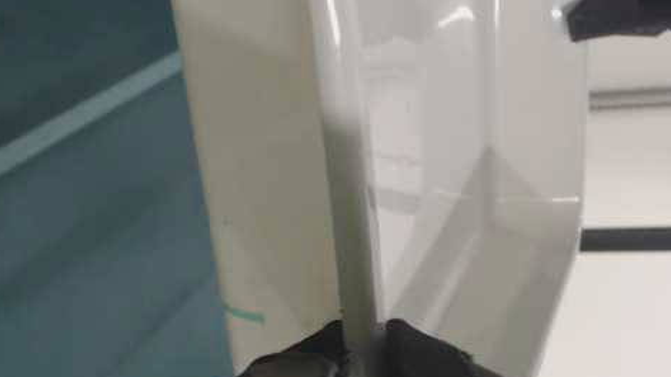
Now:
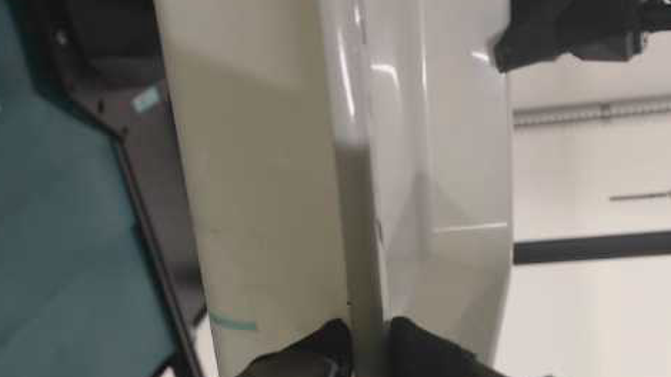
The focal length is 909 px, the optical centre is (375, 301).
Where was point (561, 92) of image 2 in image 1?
out of view
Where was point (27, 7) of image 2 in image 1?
out of view
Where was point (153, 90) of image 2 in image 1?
hidden
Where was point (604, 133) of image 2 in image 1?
out of view
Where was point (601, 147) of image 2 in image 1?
out of view
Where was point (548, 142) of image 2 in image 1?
out of view
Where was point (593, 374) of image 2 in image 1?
out of view
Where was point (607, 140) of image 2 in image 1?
out of view
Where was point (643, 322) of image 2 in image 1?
out of view
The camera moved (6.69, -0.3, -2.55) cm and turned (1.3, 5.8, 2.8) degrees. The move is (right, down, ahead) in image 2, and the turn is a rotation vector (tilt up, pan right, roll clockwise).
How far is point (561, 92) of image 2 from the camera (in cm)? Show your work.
Match in image 1: out of view, so can't triangulate
Depth: about 123.1 cm
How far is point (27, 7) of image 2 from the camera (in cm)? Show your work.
Match in image 1: out of view, so can't triangulate
Depth: about 65.6 cm
